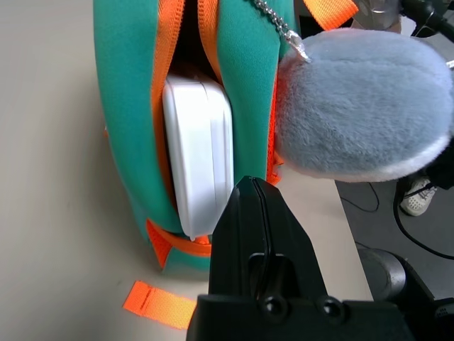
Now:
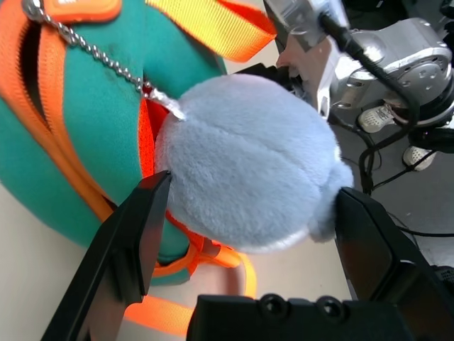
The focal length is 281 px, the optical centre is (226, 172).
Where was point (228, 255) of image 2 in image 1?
hidden
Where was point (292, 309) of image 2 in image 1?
on the gripper
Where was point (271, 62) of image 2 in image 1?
hidden
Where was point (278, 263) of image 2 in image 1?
hidden
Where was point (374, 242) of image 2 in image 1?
on the gripper
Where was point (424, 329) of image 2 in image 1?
on the gripper
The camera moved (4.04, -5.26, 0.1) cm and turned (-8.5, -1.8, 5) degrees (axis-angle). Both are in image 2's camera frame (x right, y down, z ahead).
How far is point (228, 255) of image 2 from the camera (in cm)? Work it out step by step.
Same point in image 1: hidden, so can't triangulate
Depth by eye ≈ 24.7 cm
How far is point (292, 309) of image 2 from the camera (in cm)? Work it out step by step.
Same point in image 1: it moves with the camera, so can't triangulate
Depth by eye ≈ 6.0 cm
